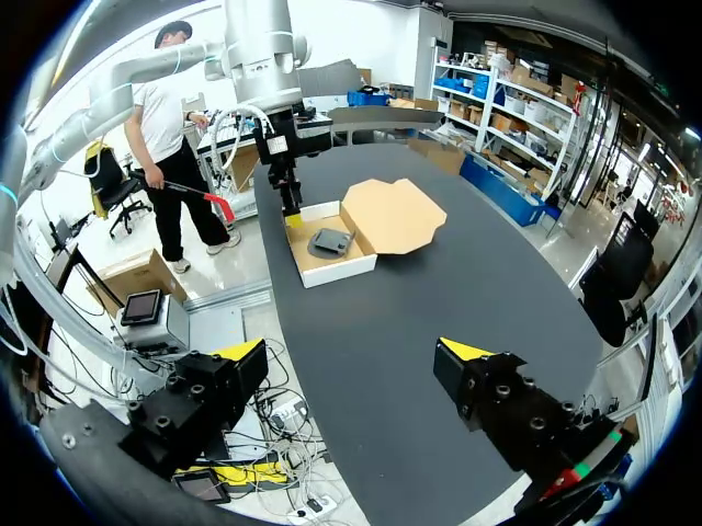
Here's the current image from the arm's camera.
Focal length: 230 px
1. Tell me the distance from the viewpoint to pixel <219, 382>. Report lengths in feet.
0.2
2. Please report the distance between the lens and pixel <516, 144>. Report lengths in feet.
6.3
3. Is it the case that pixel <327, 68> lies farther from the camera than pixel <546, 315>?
yes
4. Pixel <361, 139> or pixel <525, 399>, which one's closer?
pixel <525, 399>
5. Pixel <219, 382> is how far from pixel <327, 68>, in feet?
11.7
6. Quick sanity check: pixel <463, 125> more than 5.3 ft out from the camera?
yes
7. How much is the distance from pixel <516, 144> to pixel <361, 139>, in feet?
6.4
